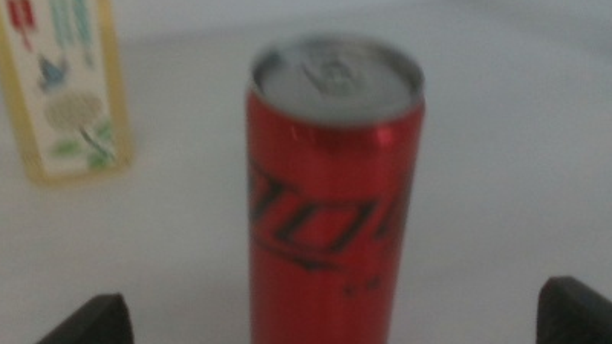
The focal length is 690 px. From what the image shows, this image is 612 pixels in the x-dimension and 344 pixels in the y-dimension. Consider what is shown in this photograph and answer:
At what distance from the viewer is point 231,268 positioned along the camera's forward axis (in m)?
0.352

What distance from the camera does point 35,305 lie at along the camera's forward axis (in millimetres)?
328

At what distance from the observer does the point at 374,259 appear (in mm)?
229

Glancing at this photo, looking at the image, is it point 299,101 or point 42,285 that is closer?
point 299,101

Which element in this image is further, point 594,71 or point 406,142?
point 594,71

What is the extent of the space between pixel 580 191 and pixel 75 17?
0.979 ft

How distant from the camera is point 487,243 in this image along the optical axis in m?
0.372

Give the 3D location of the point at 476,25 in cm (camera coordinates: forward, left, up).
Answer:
(61.7, -15.3, 13.2)

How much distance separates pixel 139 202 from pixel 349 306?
0.630ft

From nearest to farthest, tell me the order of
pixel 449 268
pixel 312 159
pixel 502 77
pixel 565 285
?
pixel 565 285
pixel 312 159
pixel 449 268
pixel 502 77

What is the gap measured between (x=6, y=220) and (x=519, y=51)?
411mm

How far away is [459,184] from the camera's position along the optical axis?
41.6cm

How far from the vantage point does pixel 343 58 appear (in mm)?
226

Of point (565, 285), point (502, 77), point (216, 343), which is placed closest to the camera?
point (565, 285)

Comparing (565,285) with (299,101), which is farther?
(299,101)

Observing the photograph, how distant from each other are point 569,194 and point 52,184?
0.301m

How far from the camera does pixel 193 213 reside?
1.276 feet

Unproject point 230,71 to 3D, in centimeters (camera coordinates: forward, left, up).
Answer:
(53.2, 5.8, 7.8)

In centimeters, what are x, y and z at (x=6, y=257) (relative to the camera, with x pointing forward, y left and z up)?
(35.5, 15.1, -4.3)

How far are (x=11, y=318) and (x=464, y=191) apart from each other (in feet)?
0.824

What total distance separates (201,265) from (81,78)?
0.114 meters

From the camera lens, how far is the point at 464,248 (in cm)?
36.8

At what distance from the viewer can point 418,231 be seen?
0.380 metres
